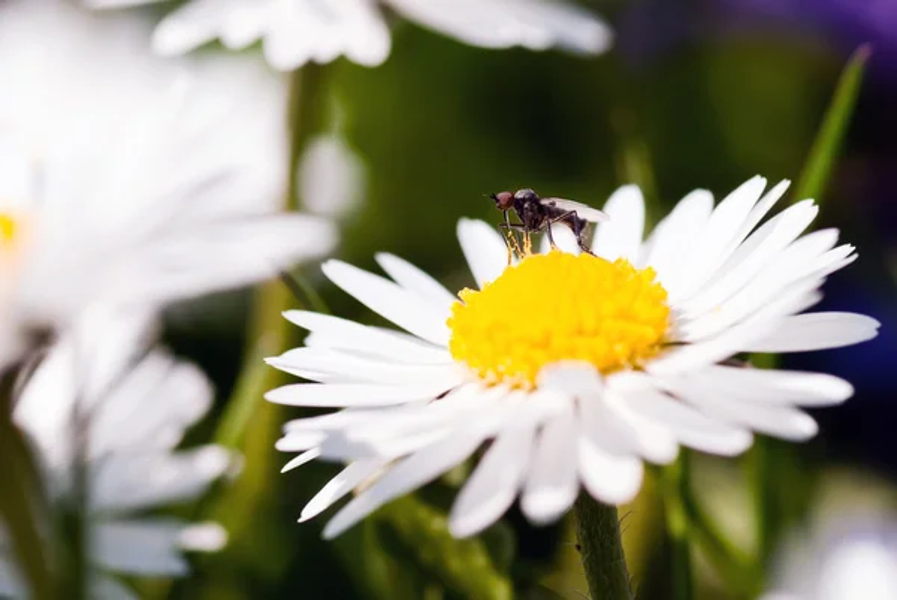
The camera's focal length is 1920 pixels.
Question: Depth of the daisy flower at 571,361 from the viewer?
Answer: roughly 2.8 inches

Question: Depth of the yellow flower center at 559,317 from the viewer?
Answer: roughly 2.8 inches

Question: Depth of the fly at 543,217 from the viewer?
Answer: roughly 3.3 inches

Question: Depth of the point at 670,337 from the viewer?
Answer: roughly 2.9 inches

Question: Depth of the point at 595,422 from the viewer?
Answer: roughly 2.5 inches

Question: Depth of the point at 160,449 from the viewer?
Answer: roughly 3.6 inches

